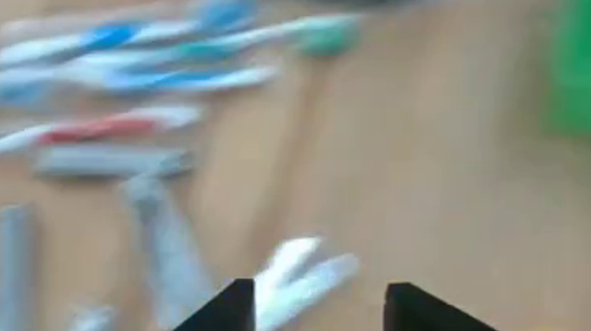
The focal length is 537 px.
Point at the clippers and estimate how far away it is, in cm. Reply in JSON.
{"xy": [149, 241], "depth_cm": 26.6}
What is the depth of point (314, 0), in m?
0.294
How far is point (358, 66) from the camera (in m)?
0.283
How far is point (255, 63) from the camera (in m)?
0.287
